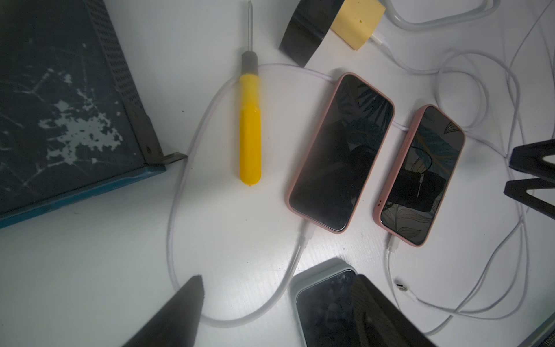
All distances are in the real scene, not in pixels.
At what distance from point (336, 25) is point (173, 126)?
7.48 inches

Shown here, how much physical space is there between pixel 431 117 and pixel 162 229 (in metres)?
0.309

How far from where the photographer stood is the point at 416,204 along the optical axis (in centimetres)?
22.5

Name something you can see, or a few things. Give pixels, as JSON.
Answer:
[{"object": "thin white cable", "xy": [390, 264]}, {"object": "thick white cable", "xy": [173, 216]}]

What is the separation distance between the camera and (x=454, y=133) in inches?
9.33

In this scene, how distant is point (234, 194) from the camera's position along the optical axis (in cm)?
18.5

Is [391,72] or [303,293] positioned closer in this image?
[303,293]

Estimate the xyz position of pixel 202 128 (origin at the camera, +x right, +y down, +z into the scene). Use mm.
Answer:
(-68, -38, 179)

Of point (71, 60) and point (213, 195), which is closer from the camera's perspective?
point (71, 60)

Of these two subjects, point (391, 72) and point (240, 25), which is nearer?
point (240, 25)

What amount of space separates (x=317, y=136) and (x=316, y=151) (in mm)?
13

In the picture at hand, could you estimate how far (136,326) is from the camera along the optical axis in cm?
16.3

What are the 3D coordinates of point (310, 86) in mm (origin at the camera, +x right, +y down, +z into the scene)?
(36, -85, 206)

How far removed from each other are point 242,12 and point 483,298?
1.447ft

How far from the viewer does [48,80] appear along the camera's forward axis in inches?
4.55

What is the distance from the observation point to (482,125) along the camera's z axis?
265mm

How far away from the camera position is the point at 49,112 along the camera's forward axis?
116 millimetres

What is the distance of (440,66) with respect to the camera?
0.820ft
